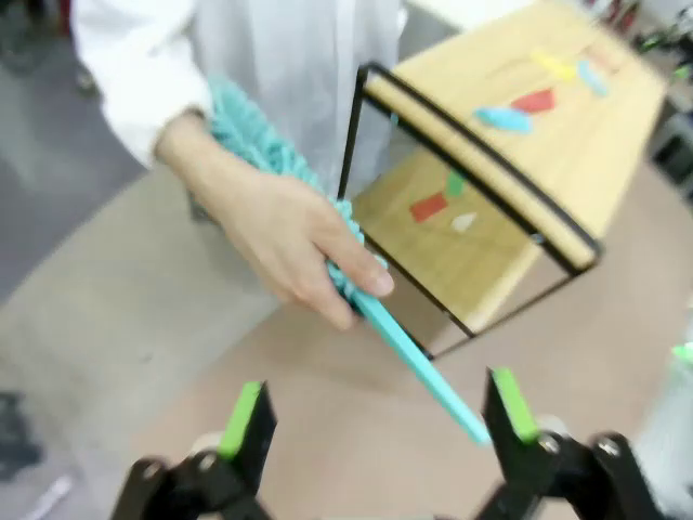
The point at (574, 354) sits 56.3 cm from the camera.
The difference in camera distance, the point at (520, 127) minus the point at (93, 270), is -117.4 cm.
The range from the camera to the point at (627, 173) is 26.7 cm.
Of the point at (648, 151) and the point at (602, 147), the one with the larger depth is the point at (648, 151).
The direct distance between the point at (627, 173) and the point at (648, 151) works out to 184.1 cm.
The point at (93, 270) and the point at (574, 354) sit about 172.2 cm from each other.
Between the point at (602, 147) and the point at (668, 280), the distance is 61.5 cm.
